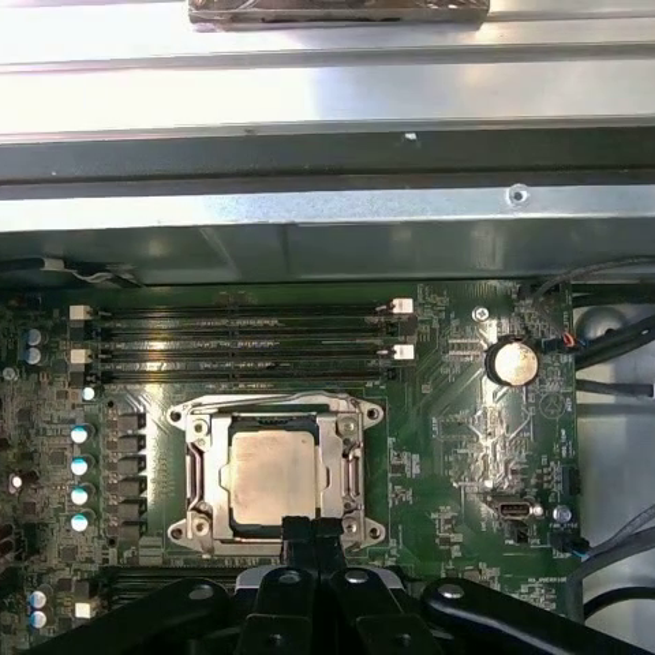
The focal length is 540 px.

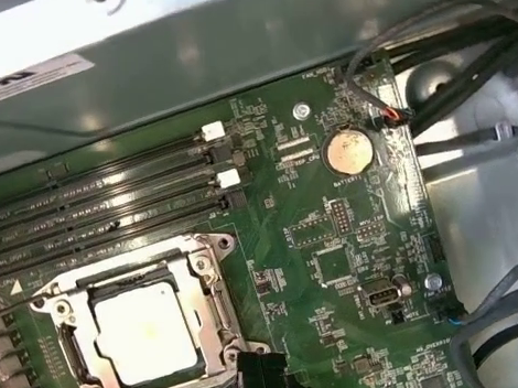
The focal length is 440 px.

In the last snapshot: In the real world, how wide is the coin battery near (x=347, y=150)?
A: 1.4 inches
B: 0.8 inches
B: 0.8 inches
